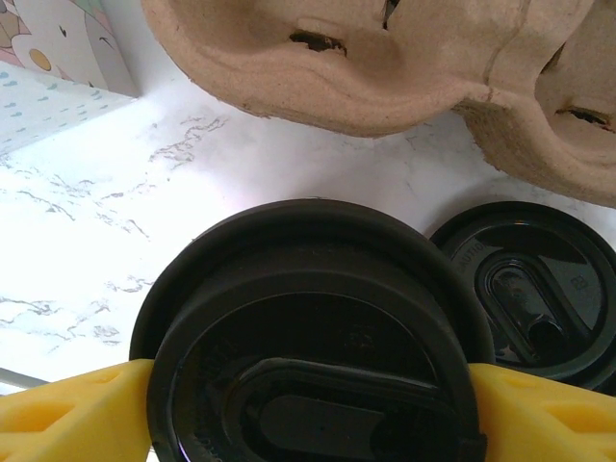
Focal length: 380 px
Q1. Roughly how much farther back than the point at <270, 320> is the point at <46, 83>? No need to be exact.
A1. approximately 5 cm

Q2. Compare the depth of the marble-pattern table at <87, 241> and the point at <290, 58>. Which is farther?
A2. the marble-pattern table at <87, 241>

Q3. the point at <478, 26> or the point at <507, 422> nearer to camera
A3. the point at <507, 422>

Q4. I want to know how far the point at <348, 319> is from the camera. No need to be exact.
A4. approximately 8 cm

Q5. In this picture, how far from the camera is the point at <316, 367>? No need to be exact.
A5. approximately 8 cm

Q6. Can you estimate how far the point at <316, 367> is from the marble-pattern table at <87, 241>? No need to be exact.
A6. approximately 17 cm

